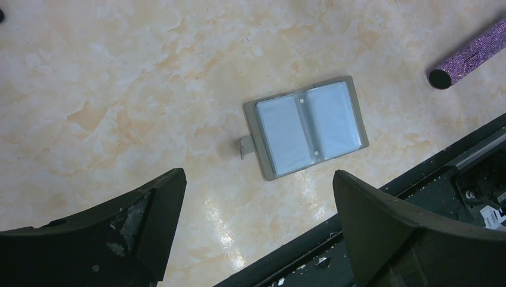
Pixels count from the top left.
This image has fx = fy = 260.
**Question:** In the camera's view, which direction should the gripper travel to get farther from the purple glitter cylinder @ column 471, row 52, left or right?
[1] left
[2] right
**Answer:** [1] left

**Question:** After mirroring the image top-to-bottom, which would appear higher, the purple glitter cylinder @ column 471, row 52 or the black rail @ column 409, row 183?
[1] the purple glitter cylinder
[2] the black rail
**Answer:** [2] the black rail

